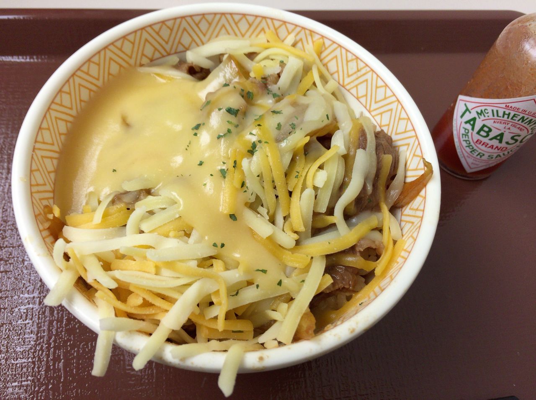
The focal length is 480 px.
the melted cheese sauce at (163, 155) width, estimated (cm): 7.7
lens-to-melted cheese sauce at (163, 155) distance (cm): 17.2
